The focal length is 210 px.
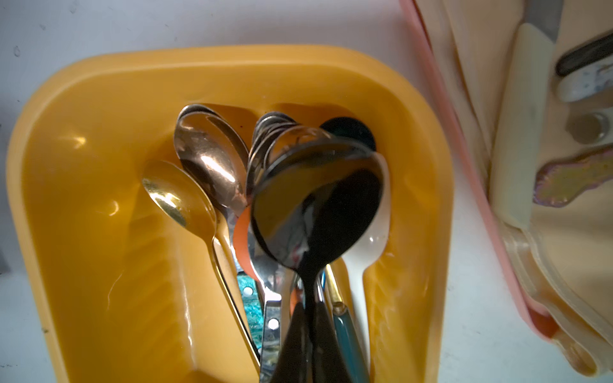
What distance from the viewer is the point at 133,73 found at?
6.9 cm

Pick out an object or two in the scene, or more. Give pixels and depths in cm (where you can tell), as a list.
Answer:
- cutting board [563,232]
- copper spoon [205,162]: 10.7 cm
- black spoon [315,215]

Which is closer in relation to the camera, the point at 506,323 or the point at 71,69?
the point at 71,69

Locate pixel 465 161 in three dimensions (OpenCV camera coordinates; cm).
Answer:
(9.8, -1.7, 13.1)

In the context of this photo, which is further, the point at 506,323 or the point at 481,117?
the point at 506,323

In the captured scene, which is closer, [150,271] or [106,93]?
[106,93]

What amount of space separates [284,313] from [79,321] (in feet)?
0.318

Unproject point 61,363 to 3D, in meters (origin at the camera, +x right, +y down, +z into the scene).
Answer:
(-0.105, 0.070, 0.092)

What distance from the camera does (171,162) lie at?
109 millimetres

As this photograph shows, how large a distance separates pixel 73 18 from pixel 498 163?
26.1cm

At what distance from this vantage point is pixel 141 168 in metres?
0.122

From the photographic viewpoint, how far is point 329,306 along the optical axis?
11.9cm

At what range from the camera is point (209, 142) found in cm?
10.6

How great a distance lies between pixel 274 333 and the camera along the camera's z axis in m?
0.089

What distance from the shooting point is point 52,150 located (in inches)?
3.21

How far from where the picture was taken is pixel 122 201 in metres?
0.121

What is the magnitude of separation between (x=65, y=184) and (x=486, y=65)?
0.704 ft

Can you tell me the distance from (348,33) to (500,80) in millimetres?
90
